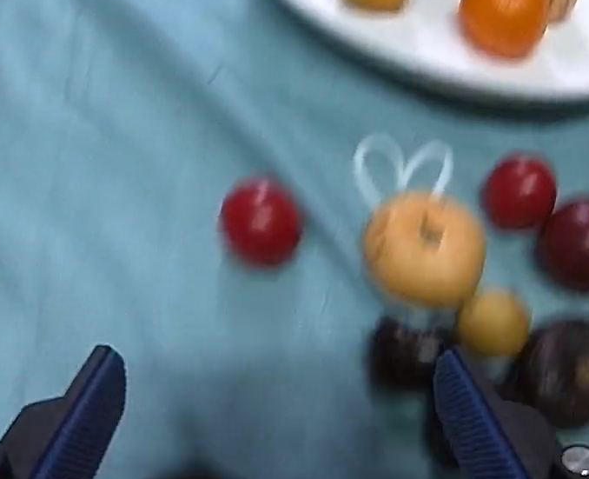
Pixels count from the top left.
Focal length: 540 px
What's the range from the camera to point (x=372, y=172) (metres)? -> 0.223 m.
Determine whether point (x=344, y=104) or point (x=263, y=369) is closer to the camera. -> Point (x=263, y=369).
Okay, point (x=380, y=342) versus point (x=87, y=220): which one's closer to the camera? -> Point (x=380, y=342).
